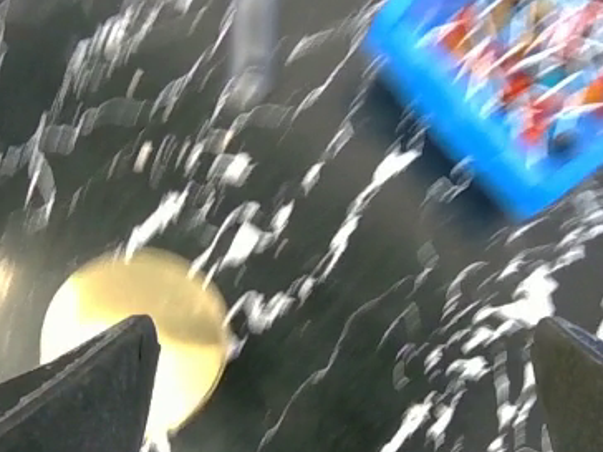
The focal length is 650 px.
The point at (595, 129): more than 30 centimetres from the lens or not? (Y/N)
Y

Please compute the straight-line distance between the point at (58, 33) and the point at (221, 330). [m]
0.226 metres

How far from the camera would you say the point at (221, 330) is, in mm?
308 millimetres

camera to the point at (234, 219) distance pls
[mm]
395 millimetres

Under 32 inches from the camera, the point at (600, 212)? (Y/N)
Y

